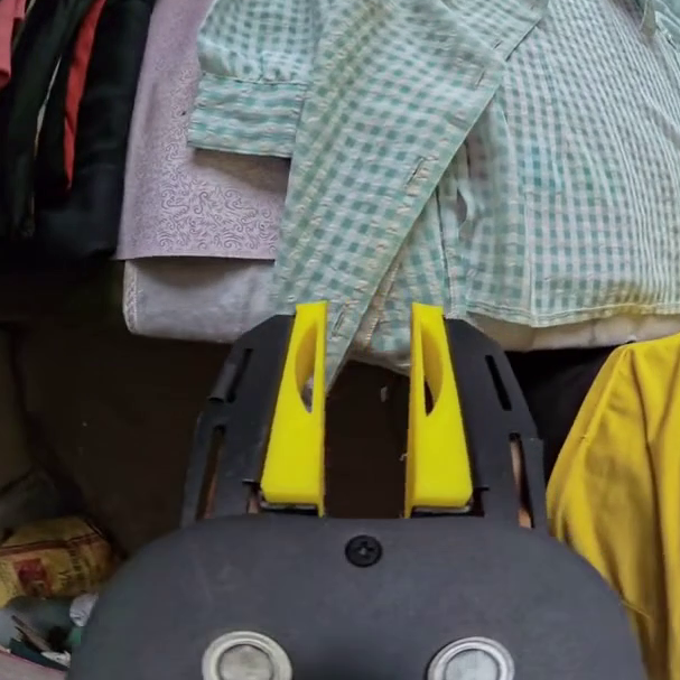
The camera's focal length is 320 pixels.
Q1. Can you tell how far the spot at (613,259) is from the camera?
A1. Estimated at 234 millimeters.

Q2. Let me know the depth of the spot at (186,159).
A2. Its depth is about 224 millimeters.

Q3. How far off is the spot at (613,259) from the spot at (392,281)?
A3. Roughly 231 millimeters.

